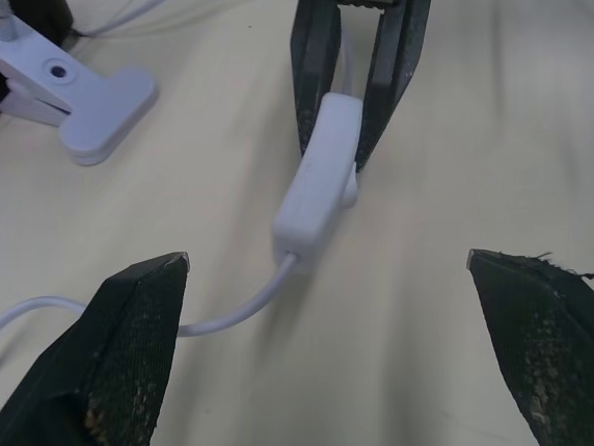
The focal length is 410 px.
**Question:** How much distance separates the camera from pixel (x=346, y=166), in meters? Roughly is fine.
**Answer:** It's 0.12 meters away.

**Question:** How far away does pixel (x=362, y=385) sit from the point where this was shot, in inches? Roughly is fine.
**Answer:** About 6 inches from the camera.

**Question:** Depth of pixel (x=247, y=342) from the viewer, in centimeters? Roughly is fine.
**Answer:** It's 17 centimeters away.

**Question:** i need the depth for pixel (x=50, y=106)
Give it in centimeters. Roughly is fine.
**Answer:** That's 25 centimeters.

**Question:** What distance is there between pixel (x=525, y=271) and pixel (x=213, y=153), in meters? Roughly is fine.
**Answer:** Close to 0.19 meters.

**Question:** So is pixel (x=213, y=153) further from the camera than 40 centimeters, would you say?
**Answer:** no

